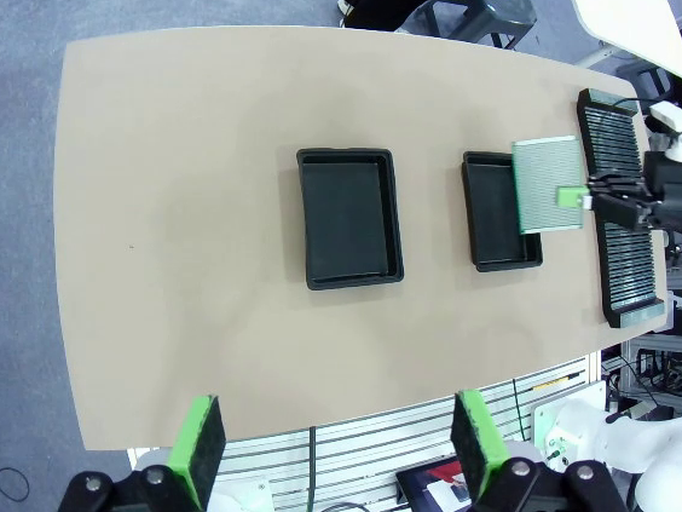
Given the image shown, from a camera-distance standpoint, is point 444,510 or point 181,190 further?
point 444,510

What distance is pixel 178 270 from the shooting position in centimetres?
54.7

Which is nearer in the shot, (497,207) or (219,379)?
(219,379)

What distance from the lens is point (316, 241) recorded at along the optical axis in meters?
0.602

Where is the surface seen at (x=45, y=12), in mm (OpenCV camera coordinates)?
(-1149, -961, 1220)

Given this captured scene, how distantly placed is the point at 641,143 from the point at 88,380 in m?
1.183

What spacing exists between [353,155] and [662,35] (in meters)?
1.132

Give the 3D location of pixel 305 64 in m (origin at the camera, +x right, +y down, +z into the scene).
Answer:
(-0.053, -0.288, 0.610)

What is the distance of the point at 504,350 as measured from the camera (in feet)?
2.243

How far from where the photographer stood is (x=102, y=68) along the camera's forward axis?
523 millimetres

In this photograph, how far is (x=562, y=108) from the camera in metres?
0.756

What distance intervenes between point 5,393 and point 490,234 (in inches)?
63.16

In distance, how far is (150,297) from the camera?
1.754 feet

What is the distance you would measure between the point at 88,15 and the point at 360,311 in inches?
61.23

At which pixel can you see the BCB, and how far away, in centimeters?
(550,187), 47.1 centimeters

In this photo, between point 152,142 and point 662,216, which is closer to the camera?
point 662,216

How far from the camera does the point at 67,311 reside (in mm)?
500

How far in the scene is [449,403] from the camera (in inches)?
31.47
